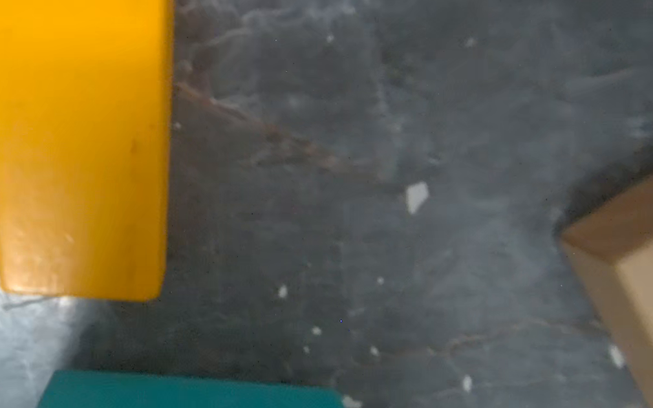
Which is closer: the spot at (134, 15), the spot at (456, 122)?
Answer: The spot at (134, 15)
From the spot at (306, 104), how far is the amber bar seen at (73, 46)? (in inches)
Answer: Approx. 1.7 inches
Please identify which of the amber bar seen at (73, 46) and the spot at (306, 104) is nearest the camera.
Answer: The amber bar seen at (73, 46)
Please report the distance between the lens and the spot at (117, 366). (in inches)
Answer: Approx. 3.6 inches
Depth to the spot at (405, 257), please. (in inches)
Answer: Approx. 3.9 inches
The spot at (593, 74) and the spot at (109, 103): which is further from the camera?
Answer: The spot at (593, 74)
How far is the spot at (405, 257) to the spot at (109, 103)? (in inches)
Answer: Approx. 2.6 inches
